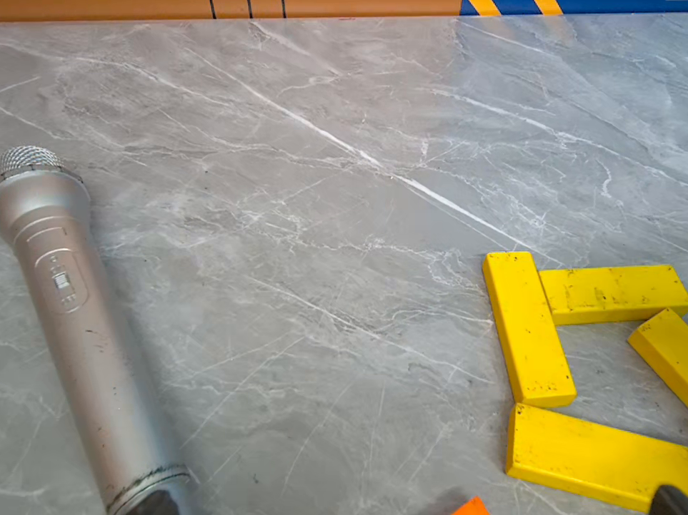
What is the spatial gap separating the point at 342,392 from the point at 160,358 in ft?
0.320

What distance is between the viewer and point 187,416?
25.4 cm

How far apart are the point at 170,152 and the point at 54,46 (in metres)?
0.183

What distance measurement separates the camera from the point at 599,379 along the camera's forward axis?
254 mm

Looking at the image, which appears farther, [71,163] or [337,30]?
[337,30]

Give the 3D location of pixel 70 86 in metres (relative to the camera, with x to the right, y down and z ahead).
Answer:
(-0.217, -0.131, 0.425)

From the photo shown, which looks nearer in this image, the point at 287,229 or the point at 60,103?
the point at 287,229

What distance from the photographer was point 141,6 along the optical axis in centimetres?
52.2

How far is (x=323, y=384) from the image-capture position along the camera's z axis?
26.0 centimetres

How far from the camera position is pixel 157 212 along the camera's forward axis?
33.8 centimetres

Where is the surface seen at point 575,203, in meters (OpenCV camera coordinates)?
(0.173, -0.038, 0.335)

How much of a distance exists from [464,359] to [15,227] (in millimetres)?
249

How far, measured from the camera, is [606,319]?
0.884 ft

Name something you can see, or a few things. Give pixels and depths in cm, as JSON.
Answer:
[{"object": "tabletop", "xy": [338, 117], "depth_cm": 40.0}]

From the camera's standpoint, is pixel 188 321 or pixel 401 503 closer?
pixel 401 503

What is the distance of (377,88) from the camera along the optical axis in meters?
0.426

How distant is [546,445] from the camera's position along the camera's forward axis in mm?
221

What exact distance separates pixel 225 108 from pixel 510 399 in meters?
0.305
